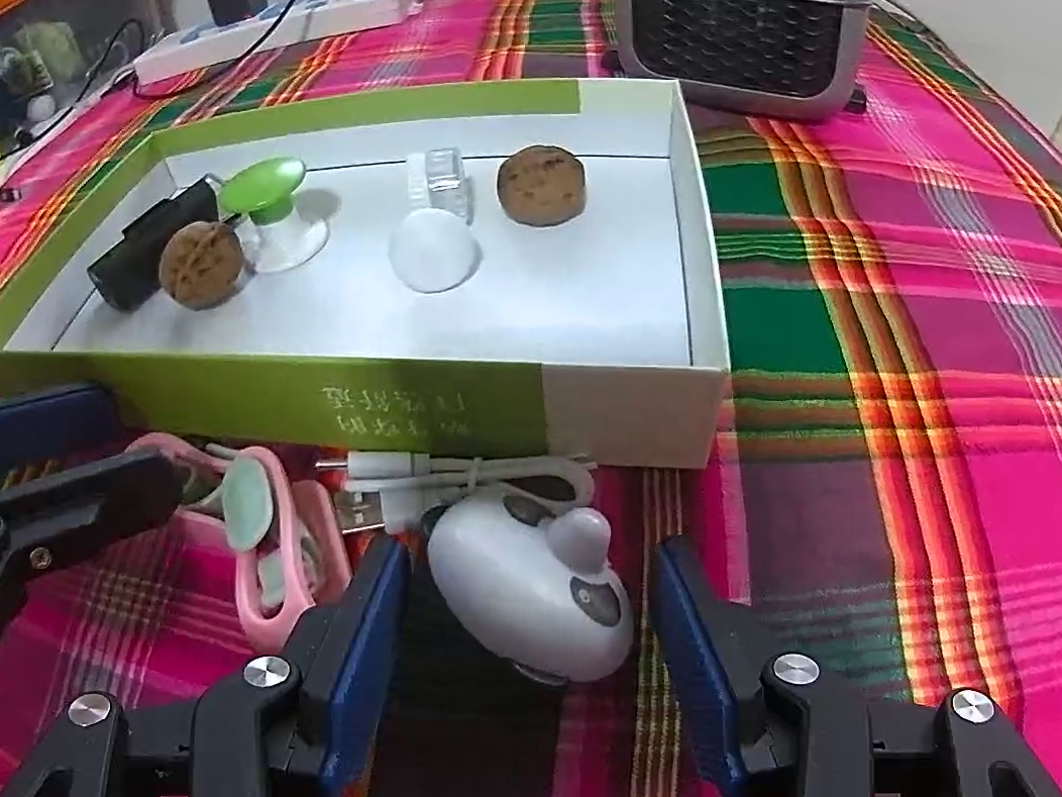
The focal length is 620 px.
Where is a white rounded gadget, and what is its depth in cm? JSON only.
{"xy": [530, 585], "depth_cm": 10.3}
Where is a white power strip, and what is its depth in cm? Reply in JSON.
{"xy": [379, 2], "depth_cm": 38.9}
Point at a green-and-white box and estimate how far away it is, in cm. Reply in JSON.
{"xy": [580, 339], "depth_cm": 17.2}
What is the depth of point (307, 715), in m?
0.070
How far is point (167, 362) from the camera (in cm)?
13.4
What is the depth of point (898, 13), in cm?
40.4
